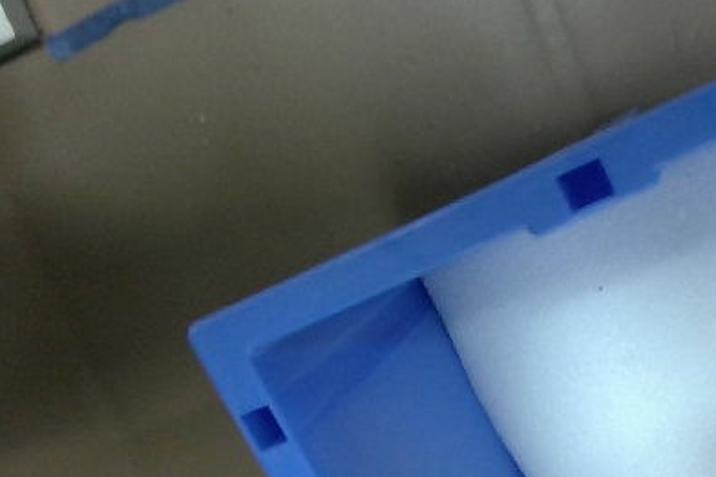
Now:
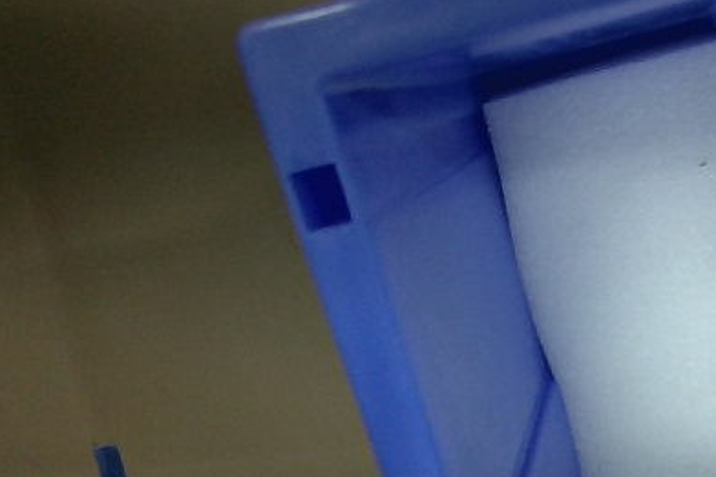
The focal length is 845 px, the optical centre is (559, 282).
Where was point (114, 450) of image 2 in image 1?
out of view
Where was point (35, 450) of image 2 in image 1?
out of view
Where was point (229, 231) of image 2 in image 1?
hidden
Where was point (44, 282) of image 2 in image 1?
[125, 465]
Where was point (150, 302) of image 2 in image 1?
[199, 466]
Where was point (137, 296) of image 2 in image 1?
[190, 463]
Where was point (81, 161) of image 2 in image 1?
[130, 375]
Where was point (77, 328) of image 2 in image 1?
out of view
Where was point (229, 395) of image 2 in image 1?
out of view
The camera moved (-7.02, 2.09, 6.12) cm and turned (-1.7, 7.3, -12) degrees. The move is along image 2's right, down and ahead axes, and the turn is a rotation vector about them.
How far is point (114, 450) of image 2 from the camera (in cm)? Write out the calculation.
Match in image 1: out of view, so can't triangulate
Depth ≈ 25.5 cm
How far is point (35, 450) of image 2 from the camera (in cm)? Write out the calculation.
Match in image 1: out of view, so can't triangulate
Depth ≈ 25.7 cm
